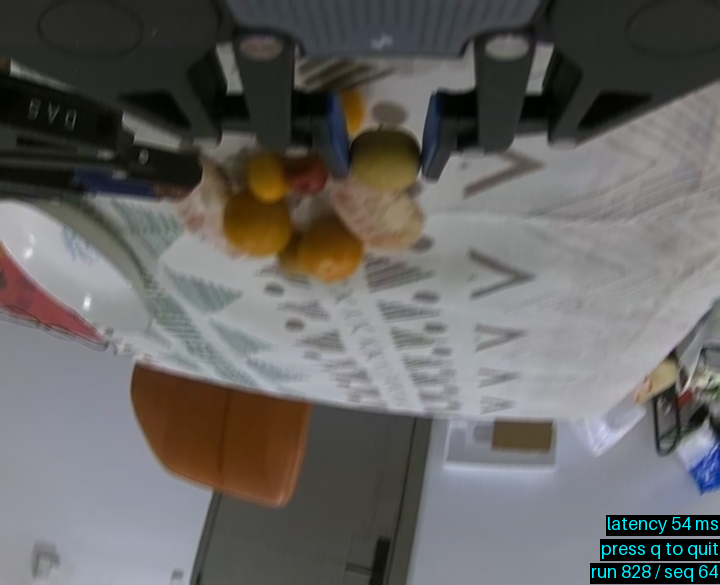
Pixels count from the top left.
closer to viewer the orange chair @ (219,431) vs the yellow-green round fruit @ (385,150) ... The yellow-green round fruit
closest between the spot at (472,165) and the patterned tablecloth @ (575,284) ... The spot at (472,165)
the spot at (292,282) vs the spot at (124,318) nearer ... The spot at (292,282)
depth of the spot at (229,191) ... 25.1 centimetres
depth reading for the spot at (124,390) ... 120.2 centimetres
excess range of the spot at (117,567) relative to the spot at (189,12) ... 99.1 centimetres
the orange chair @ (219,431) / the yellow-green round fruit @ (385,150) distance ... 86.9 centimetres
